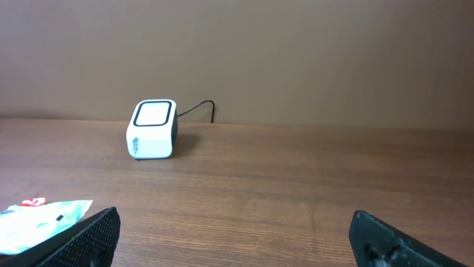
(1) Estimate the straight-line distance from the gripper tips to the scanner.
a: 0.41 m b: 1.15 m c: 0.69 m d: 1.93 m
Solution: a: 0.41 m
(2) how much do we shift the wrist sideways to center the fingers on the teal pouch
a: 0.24 m left b: 0.24 m right
Solution: a: 0.24 m left
(3) Would the teal pouch remain out ahead of the end effector after it moves 0.29 m forward?
a: No b: Yes
Solution: a: No
